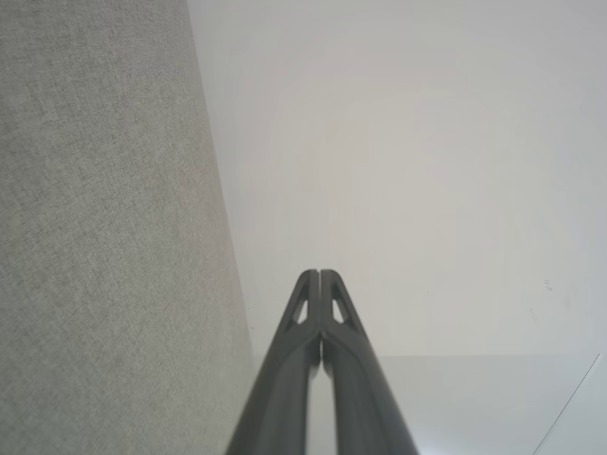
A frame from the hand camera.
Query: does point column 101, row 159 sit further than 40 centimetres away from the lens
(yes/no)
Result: no
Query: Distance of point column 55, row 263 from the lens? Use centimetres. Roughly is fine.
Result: ~17 centimetres
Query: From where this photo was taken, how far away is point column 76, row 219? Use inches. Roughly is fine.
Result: ~7 inches
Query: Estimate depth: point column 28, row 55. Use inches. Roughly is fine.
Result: ~6 inches
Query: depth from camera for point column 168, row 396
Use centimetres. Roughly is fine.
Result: ~27 centimetres
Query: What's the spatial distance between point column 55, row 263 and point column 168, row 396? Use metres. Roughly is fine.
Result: ~0.16 metres
